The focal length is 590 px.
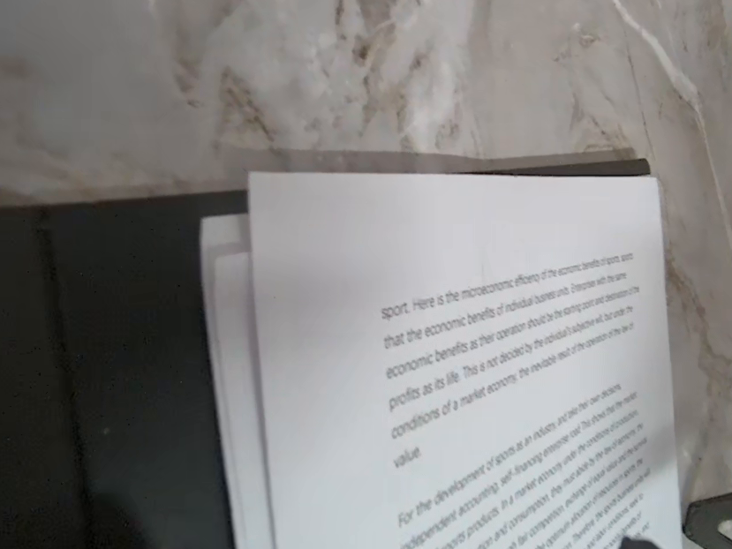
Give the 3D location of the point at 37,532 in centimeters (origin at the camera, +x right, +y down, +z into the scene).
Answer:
(-4.5, 3.3, 8.6)

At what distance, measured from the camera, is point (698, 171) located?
1.014 feet

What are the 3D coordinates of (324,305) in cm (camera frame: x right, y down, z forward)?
(-0.8, 0.6, 12.6)

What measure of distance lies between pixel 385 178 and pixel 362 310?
1.17 inches

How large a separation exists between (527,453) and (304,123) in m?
0.115

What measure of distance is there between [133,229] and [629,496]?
0.689 ft

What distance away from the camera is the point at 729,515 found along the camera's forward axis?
27.1 cm

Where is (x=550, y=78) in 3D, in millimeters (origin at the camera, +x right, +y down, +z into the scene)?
(65, -65, 202)

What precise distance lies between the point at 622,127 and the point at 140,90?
0.205 meters

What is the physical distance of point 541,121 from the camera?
196 millimetres

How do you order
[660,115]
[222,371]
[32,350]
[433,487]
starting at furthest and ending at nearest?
[660,115]
[433,487]
[222,371]
[32,350]

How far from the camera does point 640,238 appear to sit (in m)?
0.241

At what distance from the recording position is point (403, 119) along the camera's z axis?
0.487 ft

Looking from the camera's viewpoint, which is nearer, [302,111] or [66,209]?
[66,209]

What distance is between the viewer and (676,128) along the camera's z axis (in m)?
0.290

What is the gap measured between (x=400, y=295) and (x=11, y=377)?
81 mm

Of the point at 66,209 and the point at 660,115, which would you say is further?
the point at 660,115

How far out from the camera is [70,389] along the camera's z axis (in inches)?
3.55

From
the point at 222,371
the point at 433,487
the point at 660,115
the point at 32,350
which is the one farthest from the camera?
the point at 660,115

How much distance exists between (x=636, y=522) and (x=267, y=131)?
207 millimetres

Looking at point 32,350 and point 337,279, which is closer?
point 32,350

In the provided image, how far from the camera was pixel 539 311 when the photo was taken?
0.610 ft

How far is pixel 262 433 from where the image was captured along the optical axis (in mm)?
115
